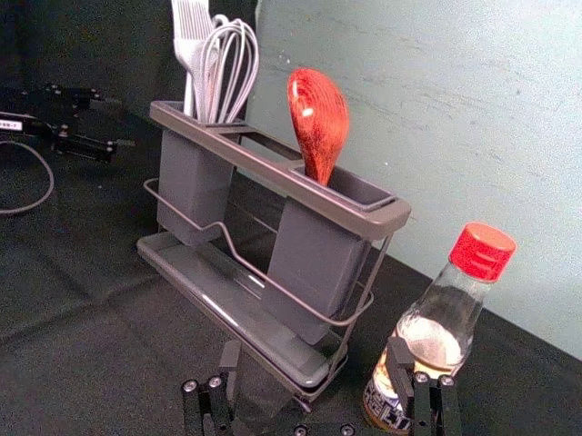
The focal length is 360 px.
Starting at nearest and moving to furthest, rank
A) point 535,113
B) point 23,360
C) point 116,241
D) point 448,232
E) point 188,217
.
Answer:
point 23,360 → point 188,217 → point 116,241 → point 535,113 → point 448,232

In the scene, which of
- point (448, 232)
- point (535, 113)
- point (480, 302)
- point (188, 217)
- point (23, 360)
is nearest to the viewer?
point (480, 302)

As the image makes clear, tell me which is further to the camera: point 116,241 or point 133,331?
point 116,241

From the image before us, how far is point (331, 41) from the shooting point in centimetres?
79.8

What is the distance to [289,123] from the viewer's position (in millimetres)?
920

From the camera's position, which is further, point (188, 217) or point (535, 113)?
point (535, 113)

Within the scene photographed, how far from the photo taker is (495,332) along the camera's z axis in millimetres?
413

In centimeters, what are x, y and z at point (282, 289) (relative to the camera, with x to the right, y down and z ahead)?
(-0.6, 5.2, 26.7)

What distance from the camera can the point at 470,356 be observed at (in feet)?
1.214

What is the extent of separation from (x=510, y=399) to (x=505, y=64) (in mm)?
555

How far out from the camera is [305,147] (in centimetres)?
24.7

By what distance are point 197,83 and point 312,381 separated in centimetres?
26.0

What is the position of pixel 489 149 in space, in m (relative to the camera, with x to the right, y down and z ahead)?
(0.376, -0.131, 0.670)

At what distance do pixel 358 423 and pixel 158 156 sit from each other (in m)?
0.532

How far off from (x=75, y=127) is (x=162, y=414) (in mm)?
291

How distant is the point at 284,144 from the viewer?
0.303 metres

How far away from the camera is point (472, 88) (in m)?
0.662

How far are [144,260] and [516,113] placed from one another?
655 mm

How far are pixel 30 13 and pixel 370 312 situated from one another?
0.789 m

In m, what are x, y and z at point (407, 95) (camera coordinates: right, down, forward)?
(0.241, -0.254, 0.733)

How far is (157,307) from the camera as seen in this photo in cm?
32.3

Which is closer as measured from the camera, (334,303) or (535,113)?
(334,303)

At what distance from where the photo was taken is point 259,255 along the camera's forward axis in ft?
1.451
